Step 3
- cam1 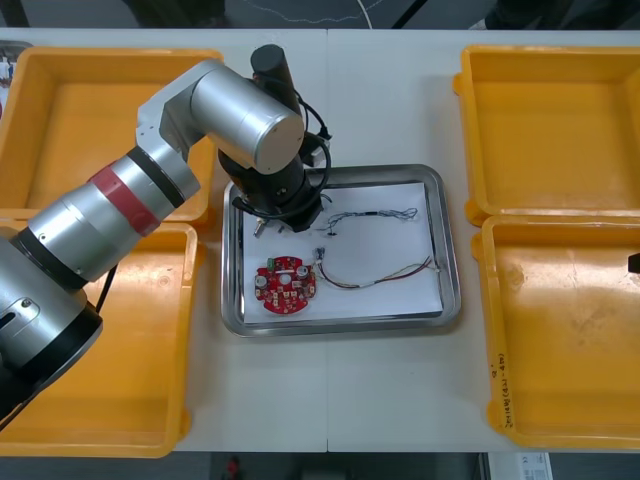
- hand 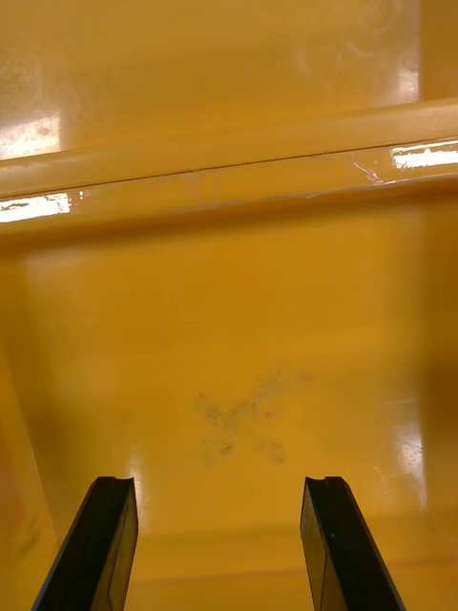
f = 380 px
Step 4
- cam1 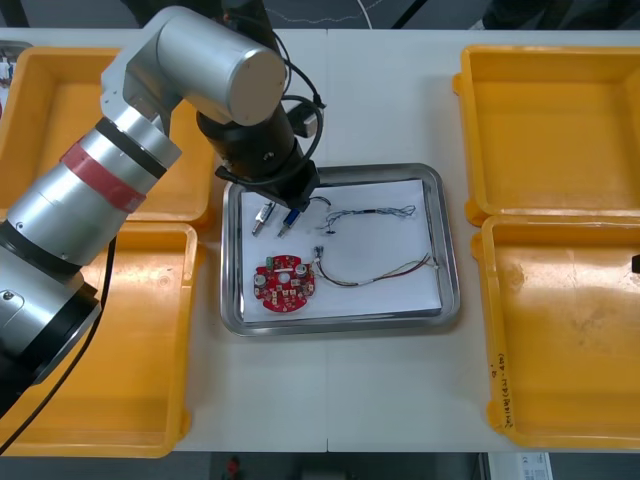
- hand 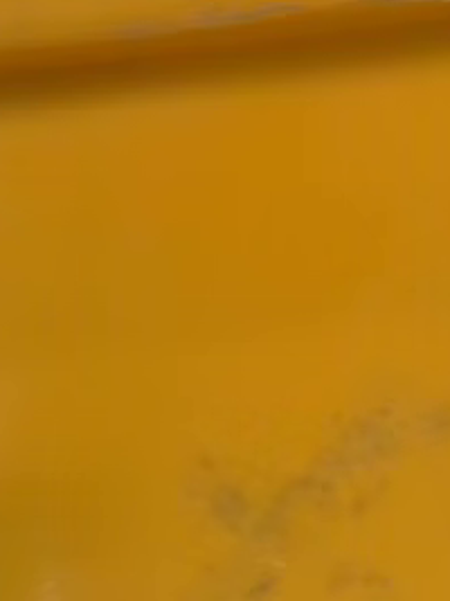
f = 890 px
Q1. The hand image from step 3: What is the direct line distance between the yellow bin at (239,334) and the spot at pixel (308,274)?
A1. 57 millimetres

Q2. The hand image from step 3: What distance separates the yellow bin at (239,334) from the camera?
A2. 241 millimetres

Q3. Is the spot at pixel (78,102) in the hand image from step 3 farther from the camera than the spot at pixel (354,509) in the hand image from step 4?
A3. nope

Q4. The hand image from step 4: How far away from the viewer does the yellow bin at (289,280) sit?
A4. 240 millimetres

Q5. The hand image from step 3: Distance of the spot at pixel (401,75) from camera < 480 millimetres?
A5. yep

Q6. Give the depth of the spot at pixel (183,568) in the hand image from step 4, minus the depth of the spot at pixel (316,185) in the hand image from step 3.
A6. 107 millimetres

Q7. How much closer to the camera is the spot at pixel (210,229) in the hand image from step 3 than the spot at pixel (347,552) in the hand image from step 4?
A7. 35 millimetres

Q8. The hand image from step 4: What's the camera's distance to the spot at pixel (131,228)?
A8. 239 millimetres

